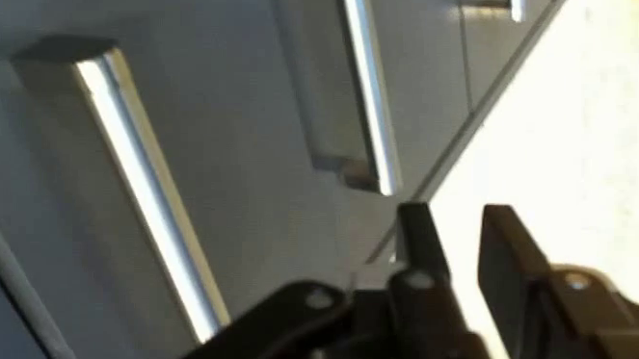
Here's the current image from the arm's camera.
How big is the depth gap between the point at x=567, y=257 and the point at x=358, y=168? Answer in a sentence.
My estimate is 65.3cm.

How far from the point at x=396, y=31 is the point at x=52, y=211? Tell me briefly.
Close to 26.3cm.

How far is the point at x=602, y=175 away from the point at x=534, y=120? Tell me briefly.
Best guess: 11.7cm.

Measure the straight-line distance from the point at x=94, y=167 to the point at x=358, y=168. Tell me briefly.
Just about 18.2cm.

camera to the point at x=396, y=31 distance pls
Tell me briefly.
Close to 44.3cm.

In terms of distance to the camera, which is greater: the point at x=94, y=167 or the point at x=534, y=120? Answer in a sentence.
The point at x=534, y=120, it's more distant.

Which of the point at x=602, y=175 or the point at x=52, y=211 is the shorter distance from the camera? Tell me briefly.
The point at x=52, y=211.

